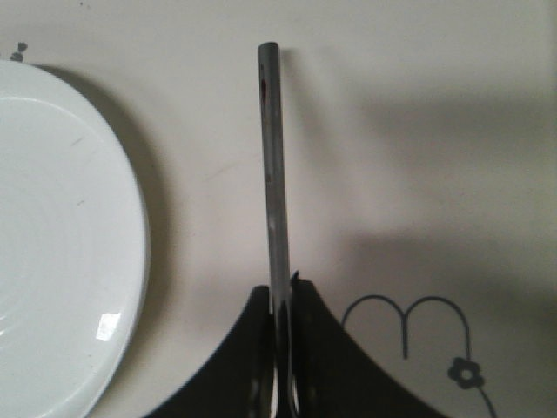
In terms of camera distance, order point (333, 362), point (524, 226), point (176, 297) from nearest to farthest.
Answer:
1. point (333, 362)
2. point (524, 226)
3. point (176, 297)

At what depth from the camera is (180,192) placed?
19.5 cm

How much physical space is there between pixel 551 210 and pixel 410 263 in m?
0.055

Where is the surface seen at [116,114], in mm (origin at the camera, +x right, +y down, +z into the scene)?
(-76, -40, 206)

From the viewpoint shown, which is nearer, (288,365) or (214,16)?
(288,365)

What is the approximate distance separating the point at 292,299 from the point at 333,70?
111mm

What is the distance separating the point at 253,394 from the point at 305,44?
158 mm

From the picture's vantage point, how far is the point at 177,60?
20.3 centimetres

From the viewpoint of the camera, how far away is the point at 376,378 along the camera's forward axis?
0.233ft

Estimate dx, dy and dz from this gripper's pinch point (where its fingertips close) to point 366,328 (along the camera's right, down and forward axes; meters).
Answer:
(0.033, 0.019, 0.054)

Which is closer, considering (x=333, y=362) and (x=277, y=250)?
(x=333, y=362)

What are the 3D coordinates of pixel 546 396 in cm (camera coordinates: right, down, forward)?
(9.7, 7.1, 15.5)

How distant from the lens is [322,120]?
0.185m

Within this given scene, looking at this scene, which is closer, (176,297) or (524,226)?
(524,226)

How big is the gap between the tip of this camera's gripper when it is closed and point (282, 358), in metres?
0.014

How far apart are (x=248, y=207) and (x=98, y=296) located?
0.078m

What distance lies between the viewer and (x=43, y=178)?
0.682 feet

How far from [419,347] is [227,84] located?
5.40 inches

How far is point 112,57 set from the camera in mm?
210

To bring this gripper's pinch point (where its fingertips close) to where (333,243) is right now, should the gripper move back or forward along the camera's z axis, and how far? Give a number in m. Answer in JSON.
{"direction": "forward", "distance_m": 0.061}

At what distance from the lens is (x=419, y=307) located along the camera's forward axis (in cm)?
16.7

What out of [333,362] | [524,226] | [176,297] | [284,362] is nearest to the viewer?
[333,362]

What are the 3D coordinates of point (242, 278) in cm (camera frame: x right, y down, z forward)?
(-1.4, 3.4, 18.4)

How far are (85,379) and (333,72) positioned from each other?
0.173 meters

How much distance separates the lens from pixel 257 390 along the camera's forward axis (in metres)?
0.077

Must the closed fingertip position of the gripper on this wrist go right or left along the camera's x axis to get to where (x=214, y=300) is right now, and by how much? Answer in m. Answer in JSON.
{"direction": "left", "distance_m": 0.029}

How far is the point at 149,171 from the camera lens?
19.9 cm
